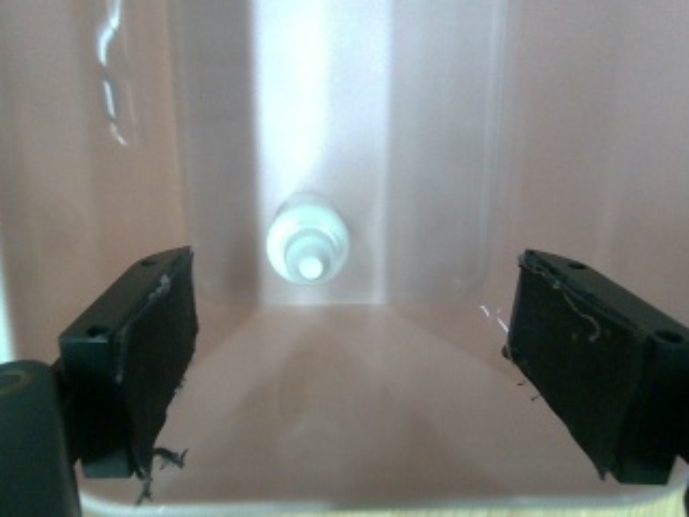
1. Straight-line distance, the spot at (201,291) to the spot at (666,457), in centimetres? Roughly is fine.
~19 centimetres
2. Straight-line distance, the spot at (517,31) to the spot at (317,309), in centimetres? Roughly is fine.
~15 centimetres
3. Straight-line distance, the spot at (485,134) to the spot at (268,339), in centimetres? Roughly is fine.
~13 centimetres
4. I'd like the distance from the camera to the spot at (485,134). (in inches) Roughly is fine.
~8 inches
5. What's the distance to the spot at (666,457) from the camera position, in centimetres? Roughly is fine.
~8 centimetres
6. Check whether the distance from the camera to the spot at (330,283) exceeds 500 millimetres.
no
